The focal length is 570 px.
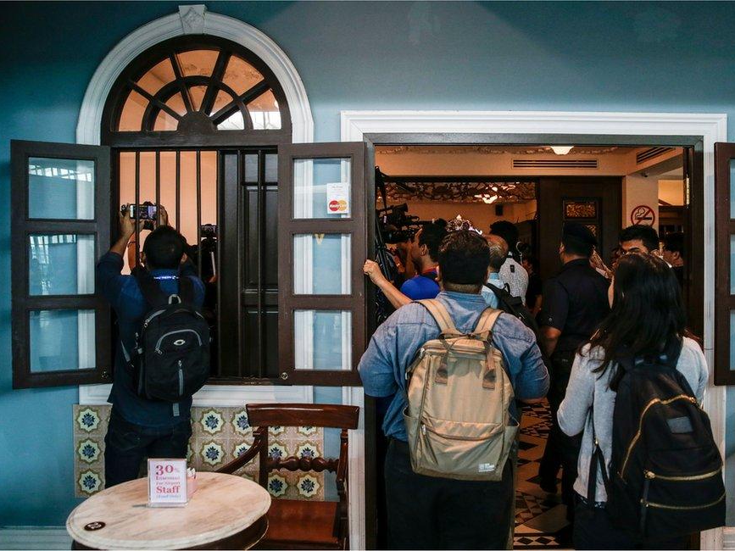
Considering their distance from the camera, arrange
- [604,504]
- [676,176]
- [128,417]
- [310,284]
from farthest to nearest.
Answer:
1. [676,176]
2. [310,284]
3. [128,417]
4. [604,504]

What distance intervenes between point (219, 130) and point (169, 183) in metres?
4.31

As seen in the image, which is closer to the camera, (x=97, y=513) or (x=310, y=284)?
(x=97, y=513)

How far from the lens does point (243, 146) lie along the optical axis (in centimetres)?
311

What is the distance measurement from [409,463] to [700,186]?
7.34ft

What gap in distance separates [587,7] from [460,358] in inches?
88.0

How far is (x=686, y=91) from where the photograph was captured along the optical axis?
304 centimetres

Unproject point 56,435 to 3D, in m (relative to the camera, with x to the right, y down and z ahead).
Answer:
(-1.70, 0.88, 3.18)

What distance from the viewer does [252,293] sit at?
3.38 meters

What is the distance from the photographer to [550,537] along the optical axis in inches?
128

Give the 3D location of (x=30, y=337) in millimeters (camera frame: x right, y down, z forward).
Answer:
(-1745, 322, 3012)

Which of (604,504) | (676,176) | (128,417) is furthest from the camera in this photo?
(676,176)

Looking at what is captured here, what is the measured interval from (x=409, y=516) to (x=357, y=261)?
4.30 ft

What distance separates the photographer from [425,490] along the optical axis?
6.55ft

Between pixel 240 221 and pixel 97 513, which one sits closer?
pixel 97 513

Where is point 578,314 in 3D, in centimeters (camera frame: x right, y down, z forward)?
(114, 21, 306)

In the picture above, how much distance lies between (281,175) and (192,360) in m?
1.05

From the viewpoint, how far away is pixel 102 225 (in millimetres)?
3056

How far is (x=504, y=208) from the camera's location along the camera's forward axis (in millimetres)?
12592

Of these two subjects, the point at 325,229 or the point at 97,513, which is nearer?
the point at 97,513

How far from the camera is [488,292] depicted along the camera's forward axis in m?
2.74

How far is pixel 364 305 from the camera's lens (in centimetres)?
295

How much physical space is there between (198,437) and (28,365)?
940mm
